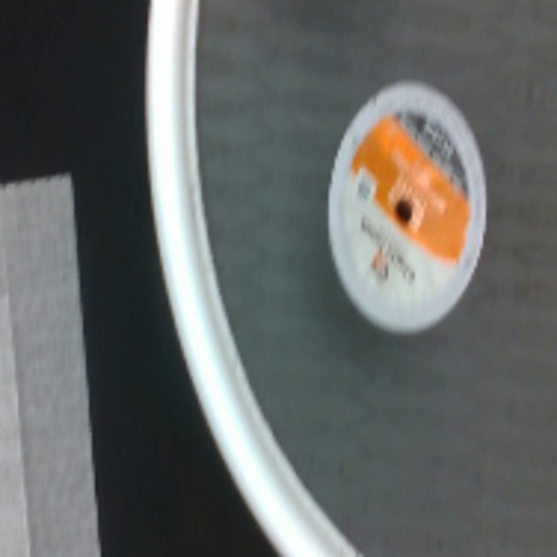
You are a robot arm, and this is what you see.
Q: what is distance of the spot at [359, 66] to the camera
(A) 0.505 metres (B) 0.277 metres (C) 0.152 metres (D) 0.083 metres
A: (B)
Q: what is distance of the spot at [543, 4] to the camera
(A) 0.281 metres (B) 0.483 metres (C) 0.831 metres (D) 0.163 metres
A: (A)
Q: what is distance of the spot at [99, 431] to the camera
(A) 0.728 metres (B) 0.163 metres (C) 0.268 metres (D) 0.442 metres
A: (D)
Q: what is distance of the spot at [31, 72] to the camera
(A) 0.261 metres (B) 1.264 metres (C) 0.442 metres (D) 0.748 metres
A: (C)
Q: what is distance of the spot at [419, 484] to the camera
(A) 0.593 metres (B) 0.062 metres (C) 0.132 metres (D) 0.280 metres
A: (D)
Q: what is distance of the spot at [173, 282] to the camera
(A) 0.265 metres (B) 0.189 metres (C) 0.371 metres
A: (A)
